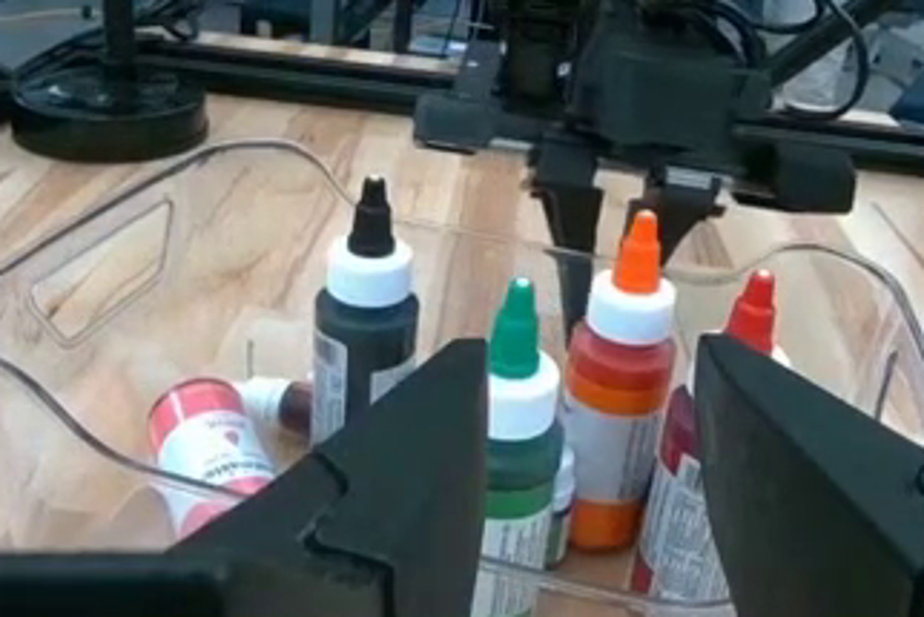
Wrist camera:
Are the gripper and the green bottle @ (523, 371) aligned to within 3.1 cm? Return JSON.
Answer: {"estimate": false}
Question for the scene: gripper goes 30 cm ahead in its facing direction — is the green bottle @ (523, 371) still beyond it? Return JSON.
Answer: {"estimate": false}
